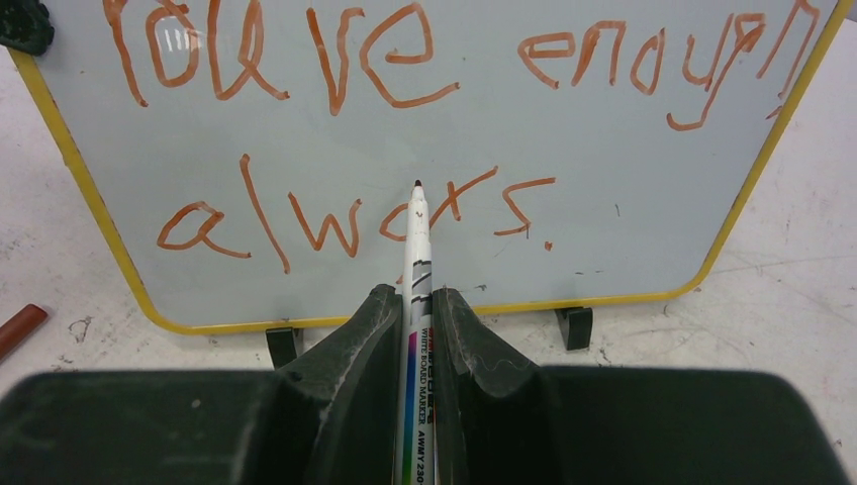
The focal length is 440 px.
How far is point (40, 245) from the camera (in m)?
0.26
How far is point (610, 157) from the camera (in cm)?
19.1
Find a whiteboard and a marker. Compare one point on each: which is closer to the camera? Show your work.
Whiteboard: pixel (578, 116), depth ≈ 17.8 cm
Marker: pixel (414, 439), depth ≈ 10.6 cm
Comparison: 10.6 < 17.8
Closer: marker
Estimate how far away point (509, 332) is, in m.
0.26
